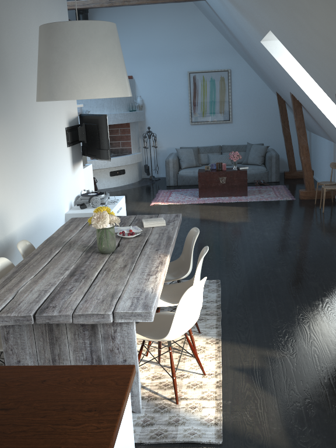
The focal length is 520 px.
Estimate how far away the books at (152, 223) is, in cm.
484.8
